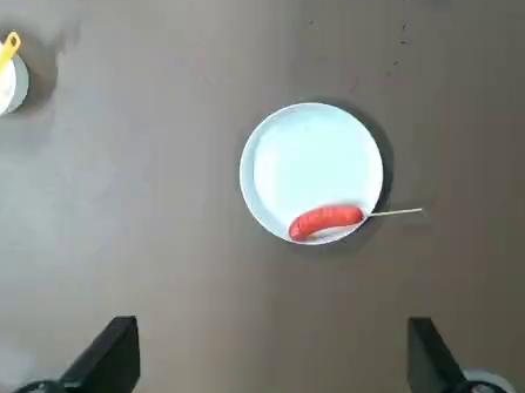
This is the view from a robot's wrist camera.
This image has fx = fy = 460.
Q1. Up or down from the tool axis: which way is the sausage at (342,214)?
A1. down

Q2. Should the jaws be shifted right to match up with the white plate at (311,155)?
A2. Yes

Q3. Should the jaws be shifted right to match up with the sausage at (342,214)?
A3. Yes

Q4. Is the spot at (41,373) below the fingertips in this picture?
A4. Yes

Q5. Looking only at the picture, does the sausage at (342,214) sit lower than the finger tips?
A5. No

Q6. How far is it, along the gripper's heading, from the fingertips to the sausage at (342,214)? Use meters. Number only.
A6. 0.419

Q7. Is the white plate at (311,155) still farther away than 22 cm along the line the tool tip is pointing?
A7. Yes

